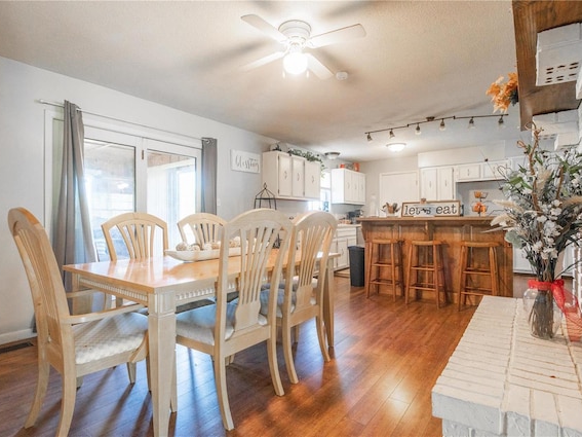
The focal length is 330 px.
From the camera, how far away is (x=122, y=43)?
2590 mm

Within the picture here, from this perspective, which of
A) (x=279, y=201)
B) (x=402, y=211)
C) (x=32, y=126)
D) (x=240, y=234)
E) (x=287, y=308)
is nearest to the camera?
(x=240, y=234)

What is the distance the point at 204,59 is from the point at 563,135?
2.67 metres

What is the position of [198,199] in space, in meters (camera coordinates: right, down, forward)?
(-1.24, -0.25, 4.42)

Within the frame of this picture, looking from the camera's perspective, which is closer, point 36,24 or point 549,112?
point 549,112

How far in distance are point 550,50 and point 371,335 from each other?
2454 mm

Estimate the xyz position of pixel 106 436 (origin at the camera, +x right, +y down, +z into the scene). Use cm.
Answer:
(-88, 104, 158)

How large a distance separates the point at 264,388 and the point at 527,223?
66.5 inches

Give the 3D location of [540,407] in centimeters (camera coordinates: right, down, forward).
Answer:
(74, 56, 95)

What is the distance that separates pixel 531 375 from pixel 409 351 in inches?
59.1

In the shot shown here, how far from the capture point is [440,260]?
4023mm

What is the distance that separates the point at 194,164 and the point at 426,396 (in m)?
3.74

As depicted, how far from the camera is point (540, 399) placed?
3.26 ft

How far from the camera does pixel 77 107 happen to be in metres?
3.19

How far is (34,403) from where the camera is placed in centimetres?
165

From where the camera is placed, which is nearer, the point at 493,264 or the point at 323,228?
the point at 323,228

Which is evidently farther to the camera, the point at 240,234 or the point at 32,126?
the point at 32,126

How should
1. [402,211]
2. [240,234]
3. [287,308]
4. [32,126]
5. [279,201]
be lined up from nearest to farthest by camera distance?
[240,234] → [287,308] → [32,126] → [402,211] → [279,201]

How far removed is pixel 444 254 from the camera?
13.3 ft

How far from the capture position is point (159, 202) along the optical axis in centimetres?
410

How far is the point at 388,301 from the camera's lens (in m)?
4.05

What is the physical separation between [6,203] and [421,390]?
3554mm

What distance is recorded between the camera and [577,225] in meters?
1.32
